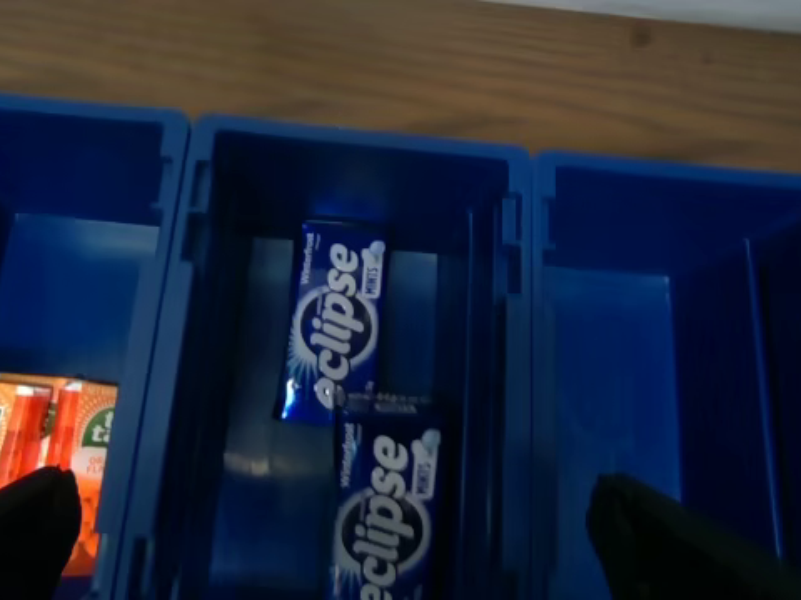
Aligning with the tray @ (352, 142). Lateral correction? Vertical correction (mm)?
2 right, then 40 up
Report the depth value at the tray @ (352, 142). I need it in mm. Number only.
160
